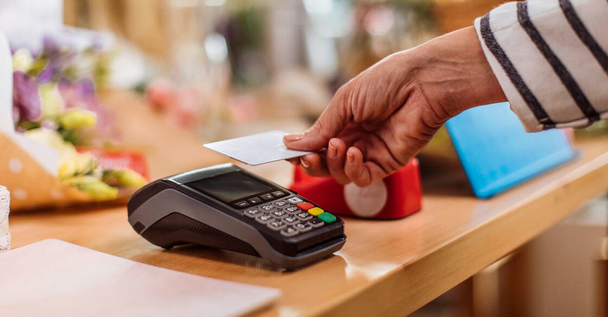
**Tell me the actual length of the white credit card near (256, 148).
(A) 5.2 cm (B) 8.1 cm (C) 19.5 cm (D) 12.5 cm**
B

